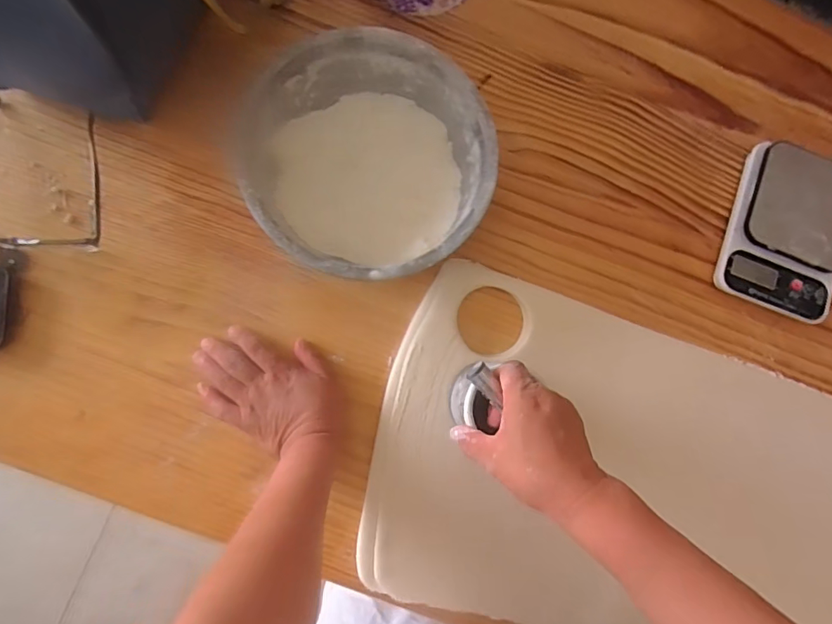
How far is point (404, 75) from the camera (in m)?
0.42
